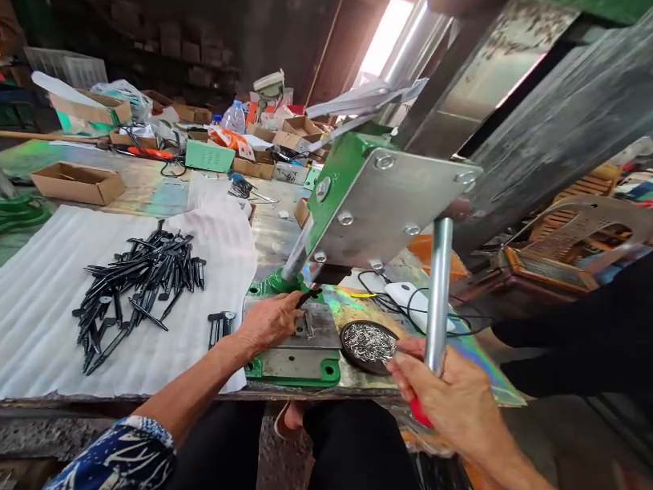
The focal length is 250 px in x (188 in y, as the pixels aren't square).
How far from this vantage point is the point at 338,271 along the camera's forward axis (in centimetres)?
26.8

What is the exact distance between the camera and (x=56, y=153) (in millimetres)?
673

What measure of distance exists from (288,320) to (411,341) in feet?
0.441

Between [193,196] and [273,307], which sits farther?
[193,196]

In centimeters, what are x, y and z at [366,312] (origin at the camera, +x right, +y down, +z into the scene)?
(7.6, 18.5, 52.9)

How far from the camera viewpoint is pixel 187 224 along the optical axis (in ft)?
1.791

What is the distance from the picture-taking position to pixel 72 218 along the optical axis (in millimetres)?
430

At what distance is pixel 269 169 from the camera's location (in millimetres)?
996

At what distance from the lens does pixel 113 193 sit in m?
0.557

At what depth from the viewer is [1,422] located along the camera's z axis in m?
0.434

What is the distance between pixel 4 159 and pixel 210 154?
0.588 metres

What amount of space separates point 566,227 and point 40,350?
2023 millimetres

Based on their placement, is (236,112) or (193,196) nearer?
(193,196)

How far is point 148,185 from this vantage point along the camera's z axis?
2.238ft

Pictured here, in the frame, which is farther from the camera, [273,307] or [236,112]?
[236,112]

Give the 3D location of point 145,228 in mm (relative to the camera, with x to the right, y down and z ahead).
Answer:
(-416, -52, 515)

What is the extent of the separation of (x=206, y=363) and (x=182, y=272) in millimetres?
278

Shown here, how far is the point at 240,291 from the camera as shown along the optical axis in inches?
17.26

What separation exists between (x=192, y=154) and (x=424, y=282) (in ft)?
2.954

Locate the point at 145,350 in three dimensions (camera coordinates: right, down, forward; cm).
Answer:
(-25.7, 20.0, 29.9)

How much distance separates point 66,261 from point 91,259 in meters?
0.036

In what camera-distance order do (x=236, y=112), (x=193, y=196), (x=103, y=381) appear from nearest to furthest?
(x=103, y=381) → (x=193, y=196) → (x=236, y=112)

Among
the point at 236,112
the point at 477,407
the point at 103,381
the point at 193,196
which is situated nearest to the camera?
the point at 477,407
